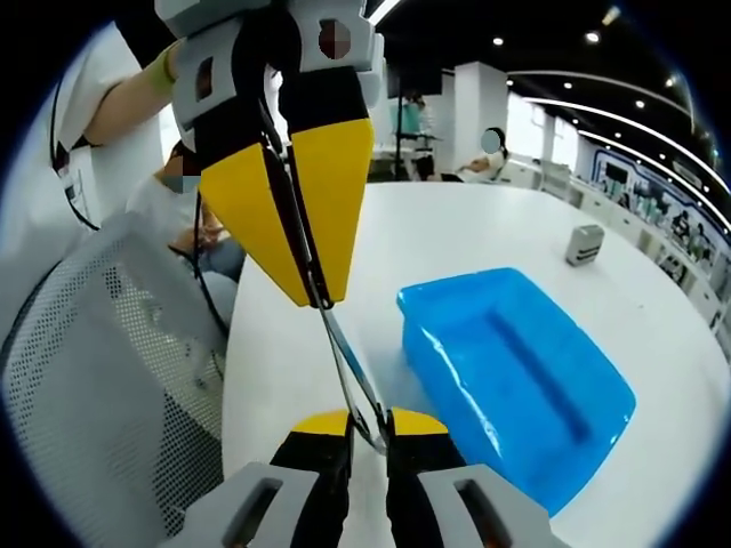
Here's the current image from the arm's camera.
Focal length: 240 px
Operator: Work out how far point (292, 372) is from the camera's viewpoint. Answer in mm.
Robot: Point (292, 372) sits about 173 millimeters away.
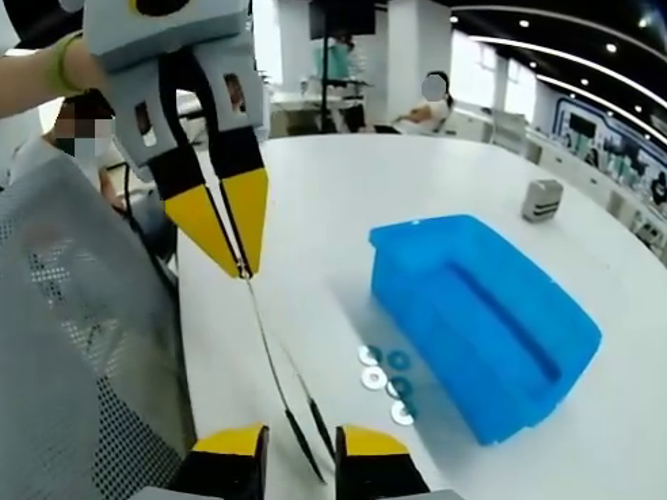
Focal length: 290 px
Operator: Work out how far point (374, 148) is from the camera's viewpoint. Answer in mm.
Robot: Point (374, 148) sits about 639 millimeters away.
